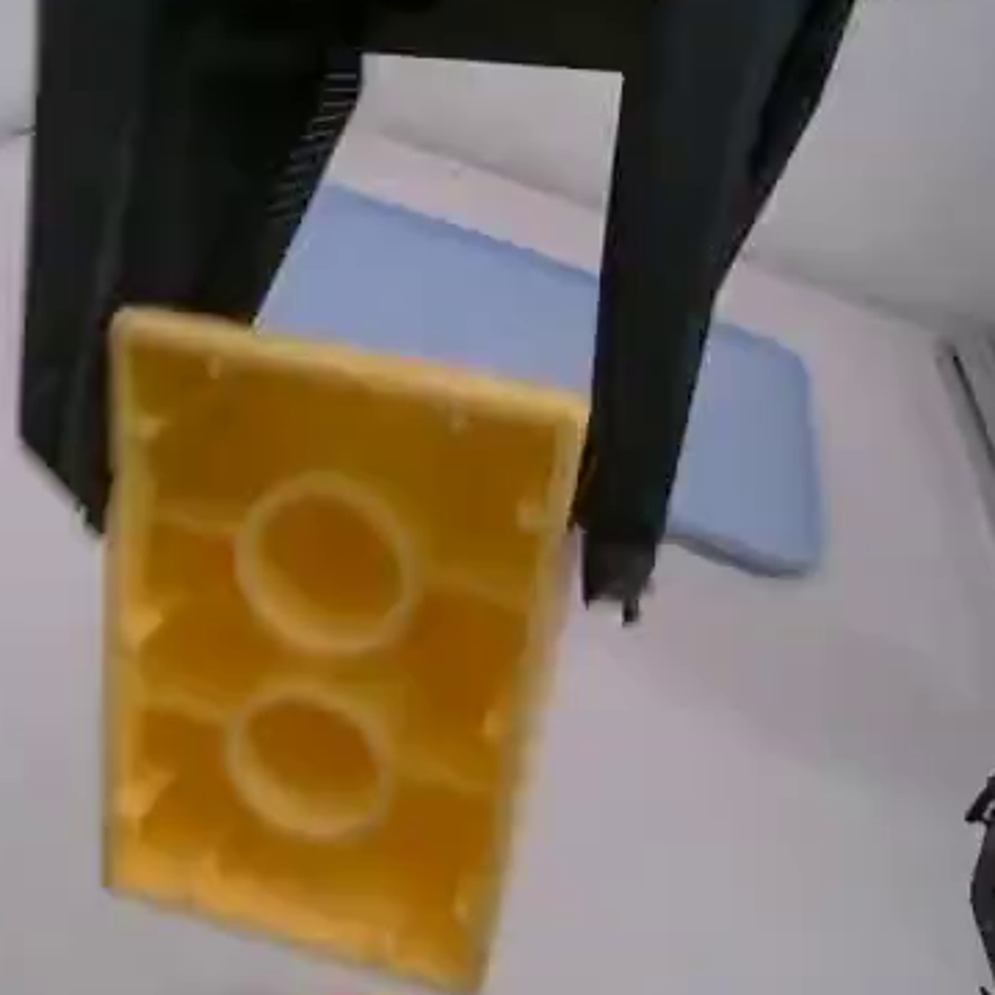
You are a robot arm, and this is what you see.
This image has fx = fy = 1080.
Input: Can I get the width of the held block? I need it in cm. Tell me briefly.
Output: Close to 3.3 centimeters.
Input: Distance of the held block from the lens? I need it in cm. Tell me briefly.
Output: I'd estimate 7.9 centimeters.
